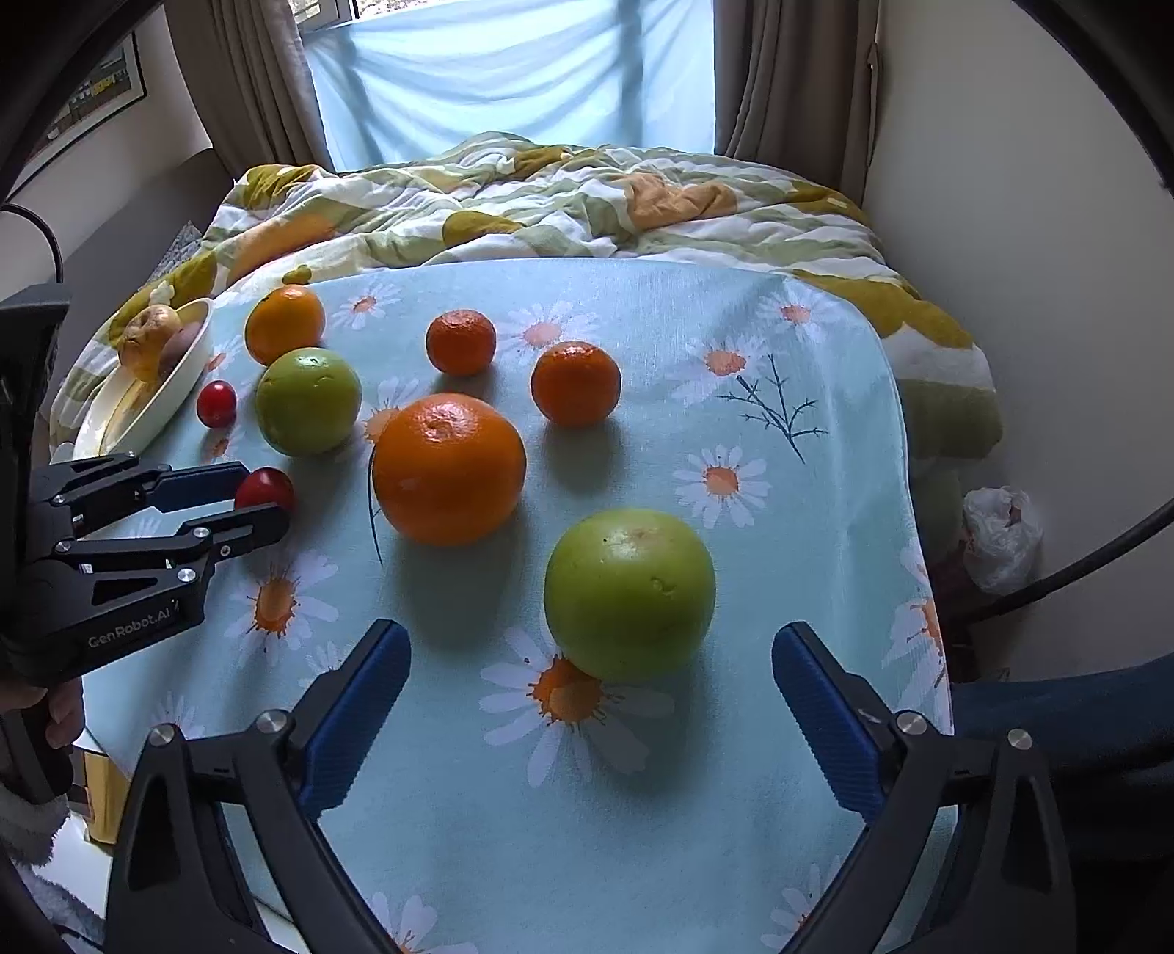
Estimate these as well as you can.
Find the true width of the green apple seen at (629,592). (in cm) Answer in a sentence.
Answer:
The width of the green apple seen at (629,592) is 4.9 centimeters.
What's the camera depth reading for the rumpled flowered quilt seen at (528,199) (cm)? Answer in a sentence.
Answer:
The estimated depth of the rumpled flowered quilt seen at (528,199) from the camera is 75.8 centimeters.
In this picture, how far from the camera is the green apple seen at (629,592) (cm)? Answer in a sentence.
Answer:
From the viewpoint of this photo, the green apple seen at (629,592) is 11.4 centimeters away.
